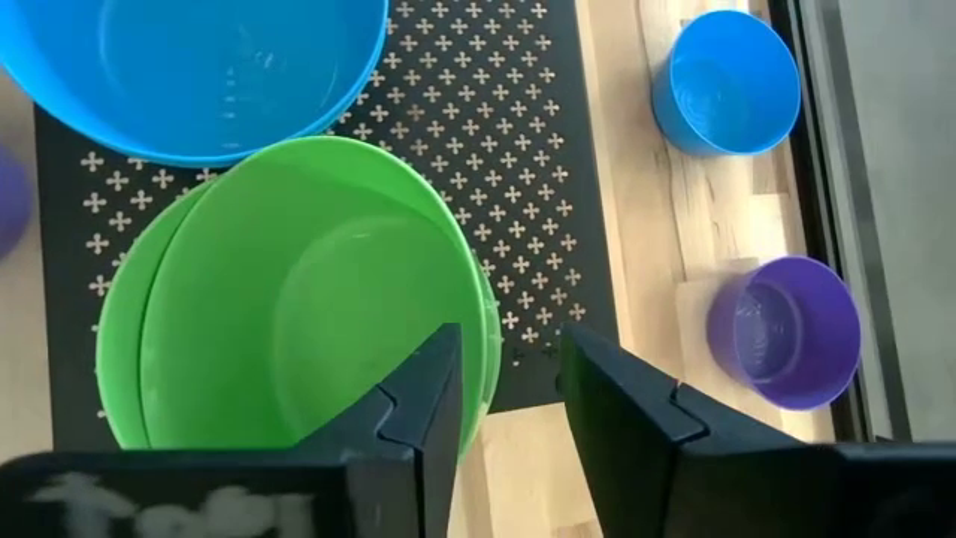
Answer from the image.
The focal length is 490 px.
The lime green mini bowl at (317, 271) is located four inches from the end effector's fingertips.
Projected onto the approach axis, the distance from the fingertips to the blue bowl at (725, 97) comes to fourteen inches.
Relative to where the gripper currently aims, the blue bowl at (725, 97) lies eight inches right and two inches up.
